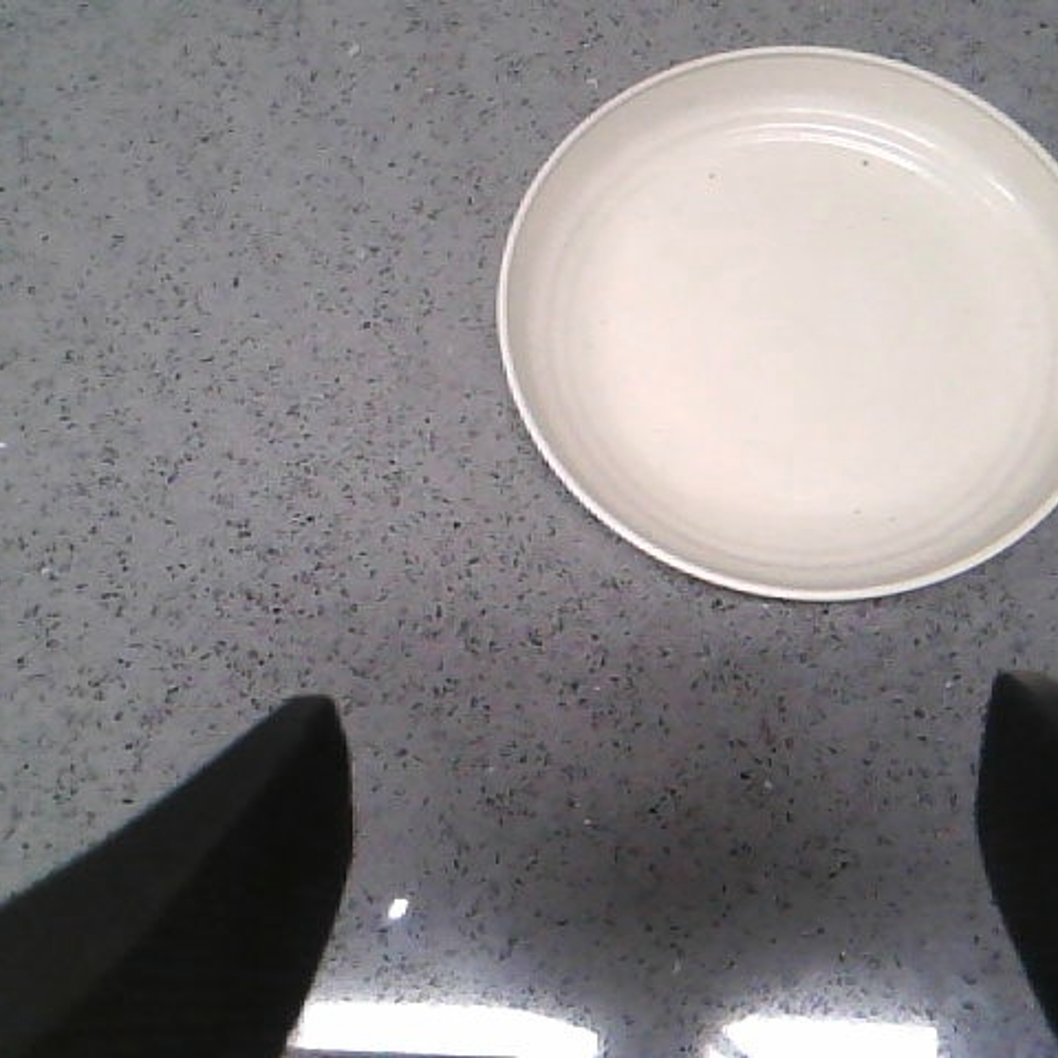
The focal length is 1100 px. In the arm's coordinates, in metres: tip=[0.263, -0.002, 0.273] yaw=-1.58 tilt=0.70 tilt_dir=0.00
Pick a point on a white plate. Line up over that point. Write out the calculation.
White plate: at (812, 318)
Spot straight below the gripper: (649, 813)
Offset right in the image ≈ 0.053 m
Offset up in the image ≈ 0.157 m
Image right, in the arm's axes = (cos(yaw), sin(yaw)) = (cos(-1.58), sin(-1.58)) = (-0.009, -1.000)
Image up, in the arm's axes = (-sin(yaw), cos(yaw)) = (1.000, -0.009)
Move = offset right × image right + offset up × image up = 0.053 × (-0.009, -1.000) + 0.157 × (1.000, -0.009) = (0.157, -0.054) m
Goal = tip + move = (0.263, -0.002) + (0.157, -0.054) = (0.420, -0.056) m
Distance to move = √(0.157² + (-0.054)²) = 0.166 m
Lined up before the move (within 0.02 m)? 0.166 ≥ 0.02, so no
